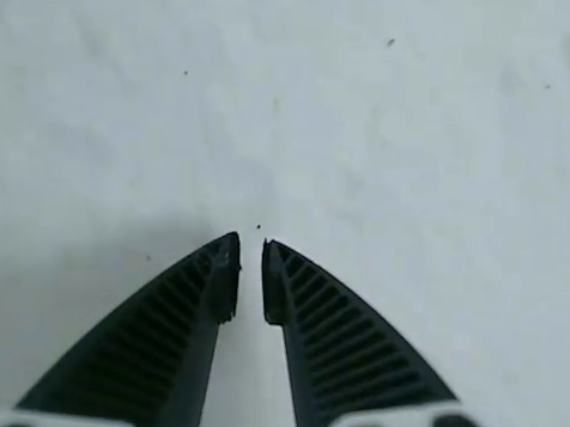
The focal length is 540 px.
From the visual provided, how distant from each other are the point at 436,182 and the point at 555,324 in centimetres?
6.4

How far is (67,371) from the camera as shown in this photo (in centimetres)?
9.1

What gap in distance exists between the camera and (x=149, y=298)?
0.365 ft

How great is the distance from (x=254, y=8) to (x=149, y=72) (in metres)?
0.04

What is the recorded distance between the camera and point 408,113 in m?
0.20

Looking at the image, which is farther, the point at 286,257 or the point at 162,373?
the point at 286,257

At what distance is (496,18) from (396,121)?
0.06 metres

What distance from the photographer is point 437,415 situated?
0.08 meters

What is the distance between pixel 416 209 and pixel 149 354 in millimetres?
120

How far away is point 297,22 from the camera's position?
194mm

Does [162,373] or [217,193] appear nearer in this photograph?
[162,373]

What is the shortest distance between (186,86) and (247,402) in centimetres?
10.6

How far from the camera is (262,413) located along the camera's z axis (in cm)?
17.3

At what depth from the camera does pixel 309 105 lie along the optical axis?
19.0 centimetres

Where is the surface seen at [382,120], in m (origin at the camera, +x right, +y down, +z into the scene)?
(0.035, -0.034, 0.194)

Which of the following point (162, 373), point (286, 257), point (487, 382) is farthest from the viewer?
point (487, 382)

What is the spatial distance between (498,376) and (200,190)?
0.12 metres

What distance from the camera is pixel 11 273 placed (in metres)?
0.16

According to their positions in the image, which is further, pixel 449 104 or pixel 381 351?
pixel 449 104

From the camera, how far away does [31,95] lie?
0.17 meters

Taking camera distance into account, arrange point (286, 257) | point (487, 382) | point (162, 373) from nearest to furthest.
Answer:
1. point (162, 373)
2. point (286, 257)
3. point (487, 382)

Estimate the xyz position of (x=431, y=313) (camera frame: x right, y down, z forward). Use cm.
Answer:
(5.0, 3.4, 18.6)

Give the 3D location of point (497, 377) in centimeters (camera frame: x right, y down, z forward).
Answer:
(7.2, 5.6, 18.6)
